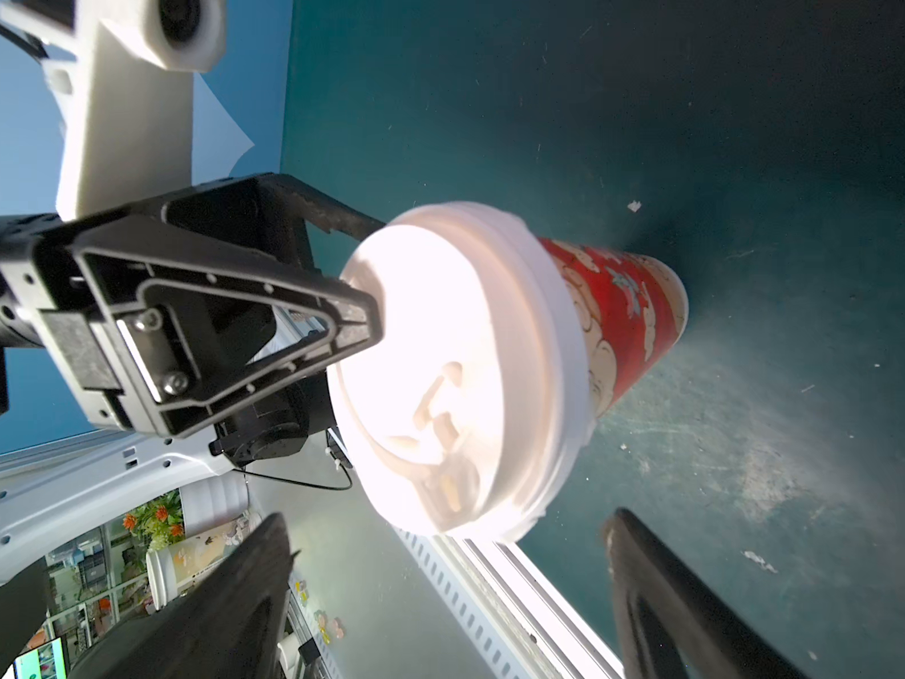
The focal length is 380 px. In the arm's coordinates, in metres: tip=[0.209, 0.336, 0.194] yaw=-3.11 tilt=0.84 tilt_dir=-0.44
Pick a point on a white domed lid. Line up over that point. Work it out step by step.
White domed lid: at (459, 361)
Going straight down, the gripper lands at: (451, 539)
Error right in the picture ≈ -0.001 m
Error up in the picture ≈ 0.043 m
Picture right, in the arm's axes = (cos(yaw), sin(yaw)) = (cos(-3.11), sin(-3.11)) = (-1.000, -0.032)
Picture up, in the arm's axes = (-sin(yaw), cos(yaw)) = (0.032, -1.000)
Move = error right × picture right + error up × picture up = -0.001 × (-1.000, -0.032) + 0.043 × (0.032, -1.000) = (0.002, -0.043) m
Target = tip + move = (0.209, 0.336) + (0.002, -0.043) = (0.211, 0.293) m
Distance to move = √(0.002² + (-0.043)²) = 0.043 m
Lined up to begin with (within 0.02 m)? 0.043 ≥ 0.02, so no
